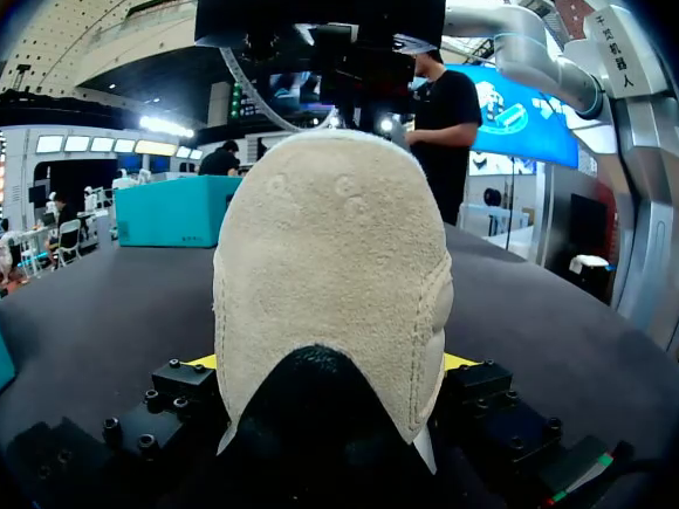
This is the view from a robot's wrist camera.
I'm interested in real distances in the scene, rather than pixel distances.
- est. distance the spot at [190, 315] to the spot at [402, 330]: 21.0 centimeters.
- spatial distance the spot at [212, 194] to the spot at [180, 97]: 666.3 centimeters.
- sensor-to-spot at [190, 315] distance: 19.5 centimeters.
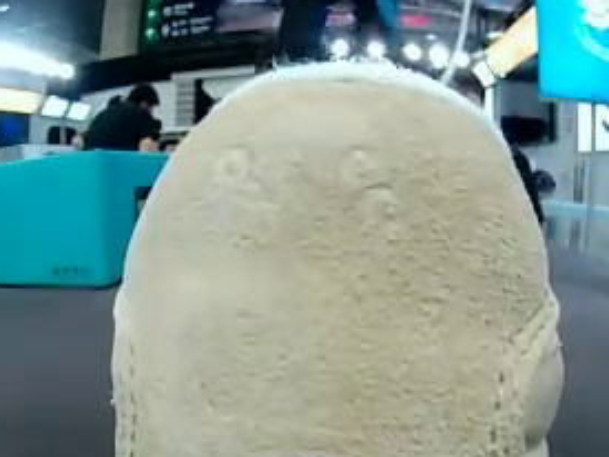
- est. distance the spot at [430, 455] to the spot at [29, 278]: 51.8 centimeters.
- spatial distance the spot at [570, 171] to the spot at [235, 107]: 512.9 centimeters.
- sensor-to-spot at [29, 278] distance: 45.6 centimeters.
